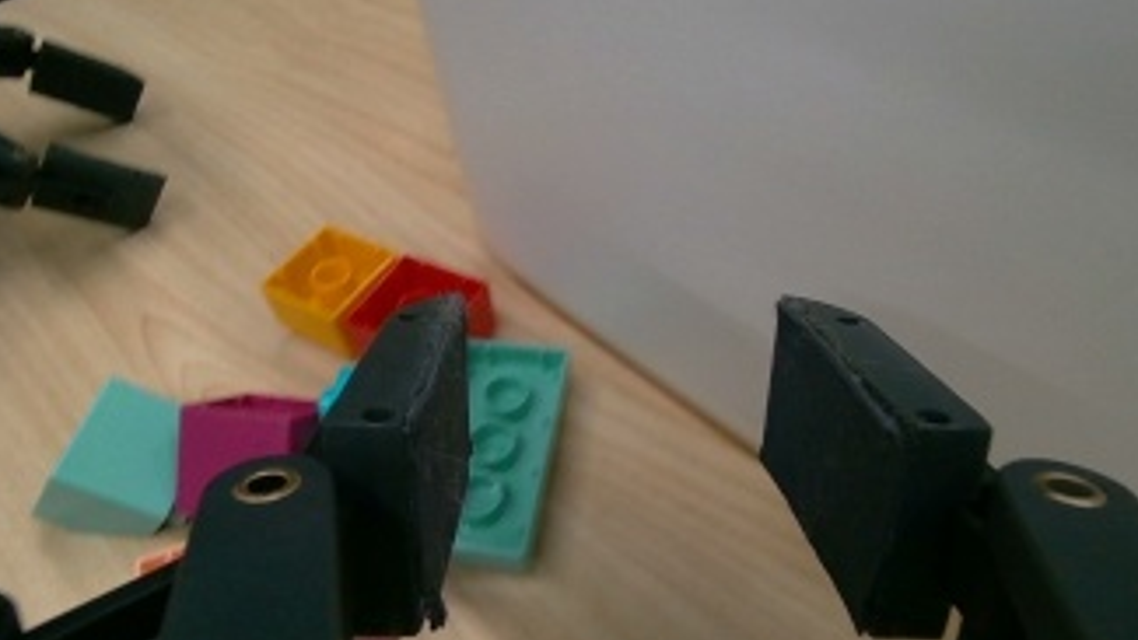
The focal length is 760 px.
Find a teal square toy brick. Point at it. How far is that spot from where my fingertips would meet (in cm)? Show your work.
Where the fingertips would meet: pixel (618, 376), depth ≈ 11.2 cm
Teal square toy brick: pixel (110, 487), depth ≈ 19.1 cm
Ahead = object depth - fingertip depth = 19.1 - 11.2 = 7.9 cm
Right of the fingertips ≈ -12.2 cm
Down from the fingertips ≈ 3.3 cm
Distance = √(ahead² + right² + down²) = √(7.9² + (-12.2)² + 3.3²) = 14.9 cm
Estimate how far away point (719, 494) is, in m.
0.20
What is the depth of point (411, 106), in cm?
33.5
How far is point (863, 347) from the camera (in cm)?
8.6
